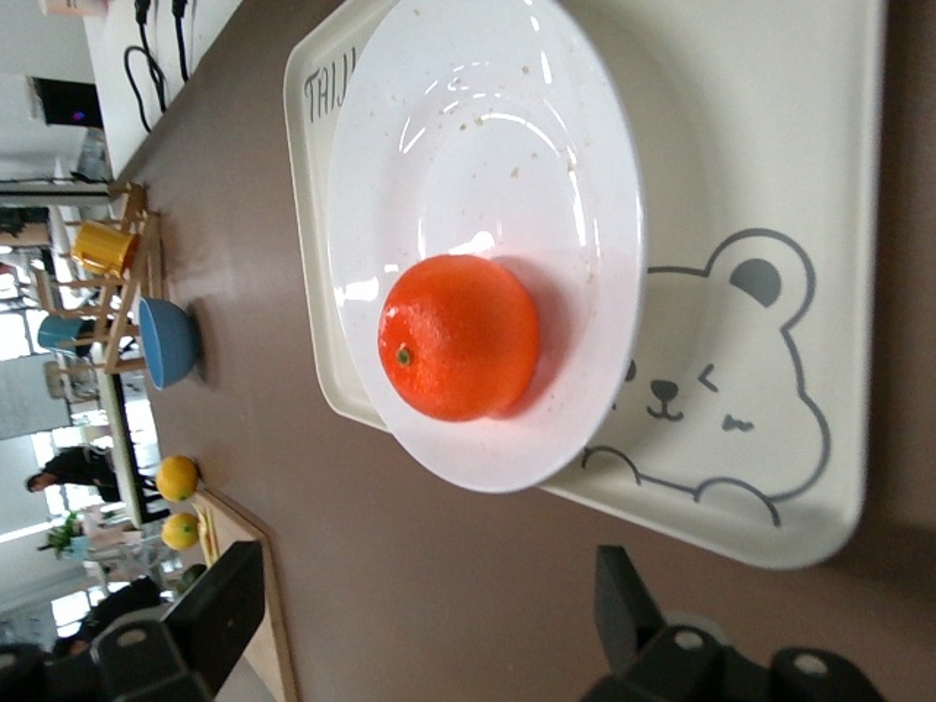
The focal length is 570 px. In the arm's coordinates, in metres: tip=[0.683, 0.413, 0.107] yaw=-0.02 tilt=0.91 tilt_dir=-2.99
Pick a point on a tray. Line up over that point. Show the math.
Tray: at (726, 449)
Going straight down, the gripper lands at: (652, 457)
Error right in the image: about 0.030 m
Error up in the image: about 0.014 m
Image right, in the arm's axes = (cos(yaw), sin(yaw)) = (cos(-0.02), sin(-0.02)) = (1.000, -0.020)
Image up, in the arm's axes = (-sin(yaw), cos(yaw)) = (0.020, 1.000)
Move = error right * image right + error up * image up = 0.030 * (1.000, -0.020) + 0.014 * (0.020, 1.000) = (0.030, 0.013) m
New position = tip + move = (0.683, 0.413) + (0.030, 0.013) = (0.713, 0.426) m
Distance to move = sqrt(0.030^2 + 0.013^2) = 0.033 m
Already lined up (within 0.02 m)? 0.033 >= 0.02, so no
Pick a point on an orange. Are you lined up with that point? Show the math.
Orange: at (459, 322)
Going straight down, the gripper lands at: (652, 457)
Error right in the image: about -0.058 m
Error up in the image: about 0.054 m
Image right, in the arm's axes = (cos(yaw), sin(yaw)) = (cos(-0.02), sin(-0.02)) = (1.000, -0.020)
Image up, in the arm's axes = (-sin(yaw), cos(yaw)) = (0.020, 1.000)
Move = error right * image right + error up * image up = -0.058 * (1.000, -0.020) + 0.054 * (0.020, 1.000) = (-0.057, 0.055) m
New position = tip + move = (0.683, 0.413) + (-0.057, 0.055) = (0.626, 0.468) m
Distance to move = sqrt((-0.057)^2 + 0.055^2) = 0.079 m
Lined up (within 0.02 m)? 0.079 >= 0.02, so no
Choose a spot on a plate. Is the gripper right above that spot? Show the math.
Plate: at (486, 145)
Going straight down, the gripper lands at: (652, 457)
Error right in the image: about -0.093 m
Error up in the image: about 0.127 m
Image right, in the arm's axes = (cos(yaw), sin(yaw)) = (cos(-0.02), sin(-0.02)) = (1.000, -0.020)
Image up, in the arm's axes = (-sin(yaw), cos(yaw)) = (0.020, 1.000)
Move = error right * image right + error up * image up = -0.093 * (1.000, -0.020) + 0.127 * (0.020, 1.000) = (-0.090, 0.129) m
New position = tip + move = (0.683, 0.413) + (-0.090, 0.129) = (0.593, 0.542) m
Distance to move = sqrt((-0.090)^2 + 0.129^2) = 0.157 m
Lined up (within 0.02 m)? 0.157 >= 0.02, so no
